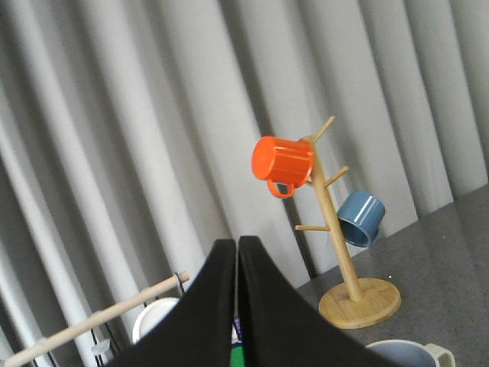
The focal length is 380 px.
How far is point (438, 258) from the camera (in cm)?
67.7
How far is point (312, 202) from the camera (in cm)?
76.2
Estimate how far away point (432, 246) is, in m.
0.728
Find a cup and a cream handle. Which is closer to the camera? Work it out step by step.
Cup: pixel (362, 212), depth ≈ 60.5 cm
Cream handle: pixel (437, 353), depth ≈ 33.2 cm
Compare the depths: 33.2 < 60.5
Closer: cream handle
